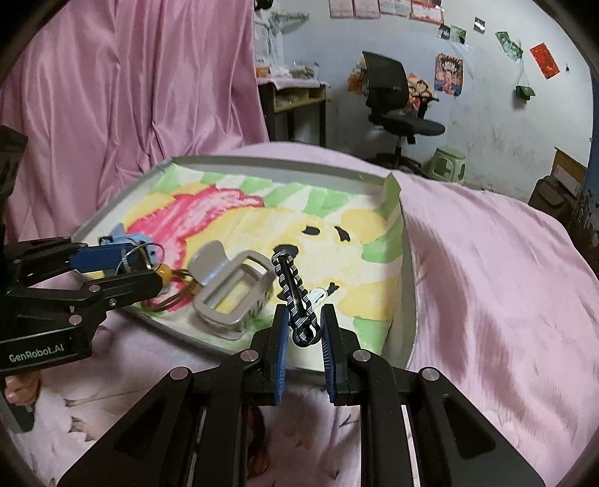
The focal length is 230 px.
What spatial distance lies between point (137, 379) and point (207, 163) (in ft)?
1.016

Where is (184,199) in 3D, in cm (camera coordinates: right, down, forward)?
(-15.5, -7.1, 27.2)

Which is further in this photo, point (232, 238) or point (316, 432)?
point (232, 238)

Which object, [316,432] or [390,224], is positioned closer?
[316,432]

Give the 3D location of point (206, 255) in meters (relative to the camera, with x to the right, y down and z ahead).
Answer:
(-0.063, 0.002, 0.143)

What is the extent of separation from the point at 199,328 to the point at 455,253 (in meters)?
0.217

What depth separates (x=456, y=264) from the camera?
0.161 meters

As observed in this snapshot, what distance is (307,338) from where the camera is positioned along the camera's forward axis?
10.7cm

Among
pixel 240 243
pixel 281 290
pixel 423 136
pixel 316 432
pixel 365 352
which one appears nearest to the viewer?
pixel 365 352

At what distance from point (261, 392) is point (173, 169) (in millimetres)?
367

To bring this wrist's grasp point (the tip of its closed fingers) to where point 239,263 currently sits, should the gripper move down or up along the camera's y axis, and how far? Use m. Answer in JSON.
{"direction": "up", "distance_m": 0.029}

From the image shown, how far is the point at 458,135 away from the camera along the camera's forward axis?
1411mm

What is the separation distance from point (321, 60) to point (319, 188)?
6.121 ft

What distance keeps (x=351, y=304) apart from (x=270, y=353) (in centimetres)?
10.8

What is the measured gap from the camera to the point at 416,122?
117.8cm

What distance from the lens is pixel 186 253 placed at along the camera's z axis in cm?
20.3

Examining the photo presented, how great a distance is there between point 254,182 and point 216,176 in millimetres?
64

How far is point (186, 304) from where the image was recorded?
163 millimetres

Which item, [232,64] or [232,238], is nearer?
[232,238]

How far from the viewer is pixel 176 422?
0.042 meters

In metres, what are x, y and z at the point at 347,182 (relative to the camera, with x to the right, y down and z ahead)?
(0.060, -0.092, 0.288)

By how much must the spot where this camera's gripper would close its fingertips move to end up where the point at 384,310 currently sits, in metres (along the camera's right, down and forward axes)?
(0.062, 0.007, 0.034)

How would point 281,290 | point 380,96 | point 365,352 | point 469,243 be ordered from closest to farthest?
point 365,352 < point 281,290 < point 469,243 < point 380,96

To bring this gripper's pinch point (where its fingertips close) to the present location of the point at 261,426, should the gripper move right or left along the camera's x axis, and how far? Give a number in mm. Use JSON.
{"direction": "left", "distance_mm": 24}

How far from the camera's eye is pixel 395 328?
5.68 inches

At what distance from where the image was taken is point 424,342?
0.145 metres

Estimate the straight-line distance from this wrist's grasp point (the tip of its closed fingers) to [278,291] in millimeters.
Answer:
51
